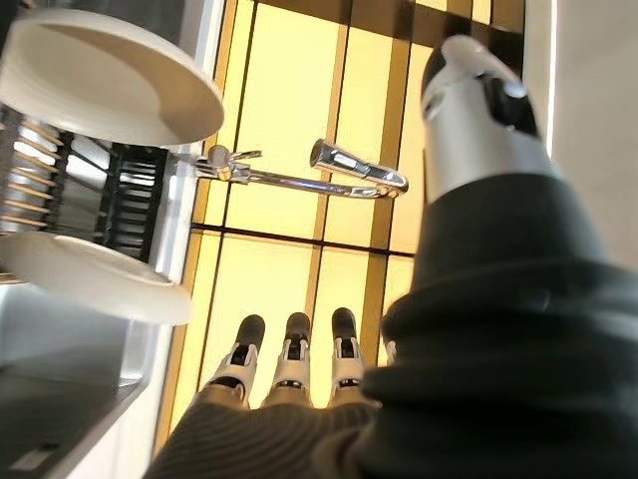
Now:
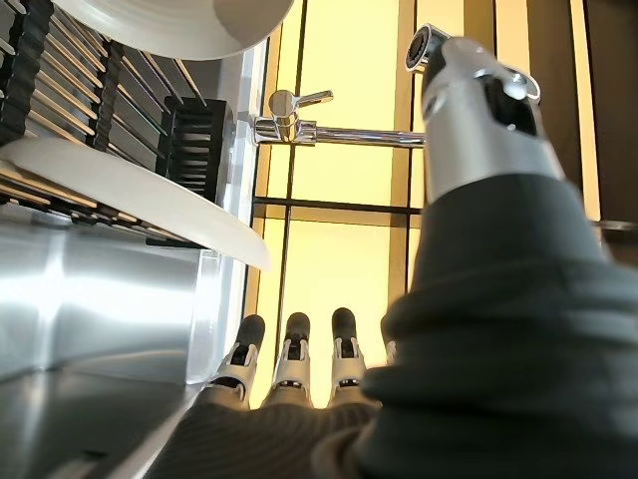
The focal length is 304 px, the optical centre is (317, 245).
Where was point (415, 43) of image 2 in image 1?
[317, 149]
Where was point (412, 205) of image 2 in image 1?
[325, 239]
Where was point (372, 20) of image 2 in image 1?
[313, 70]
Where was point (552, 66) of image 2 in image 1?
hidden
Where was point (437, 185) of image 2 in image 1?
on the gripper
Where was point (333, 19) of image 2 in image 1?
[279, 63]
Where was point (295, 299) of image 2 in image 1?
[221, 311]
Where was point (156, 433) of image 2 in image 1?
[93, 429]
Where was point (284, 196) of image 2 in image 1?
[219, 223]
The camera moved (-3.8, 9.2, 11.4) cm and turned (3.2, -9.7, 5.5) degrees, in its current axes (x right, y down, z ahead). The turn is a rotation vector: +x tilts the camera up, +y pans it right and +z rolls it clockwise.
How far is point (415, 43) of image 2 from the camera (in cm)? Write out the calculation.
In image 1: (317, 149)
Lens distortion: small
Corrected for the turn = (317, 149) rotated by (-3.2, 9.7, -5.5) degrees = (360, 164)
Parallax in y = 164 - 43 = 121 px
Pixels from centre = 164 - 245 = -81 px
Depth = (focal length × move down - pixels from centre × move ahead) / parallax = (304 × 9.2 - (-81) × 11.4) / 121 = (2796.8 - (-923.4)) / 121 = 3720.2 / 121 = 30.7 cm
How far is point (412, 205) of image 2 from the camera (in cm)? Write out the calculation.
In image 1: (325, 239)
Lens distortion: small
Corrected for the turn = (325, 239) rotated by (-3.2, 9.7, -5.5) degrees = (377, 253)
Parallax in y = 253 - 205 = 48 px
Pixels from centre = 253 - 245 = 8 px
Depth = (focal length × move down - pixels from centre × move ahead) / parallax = (304 × 9.2 - 8 × 11.4) / 48 = (2796.8 - 91.2) / 48 = 2705.6 / 48 = 56.4 cm
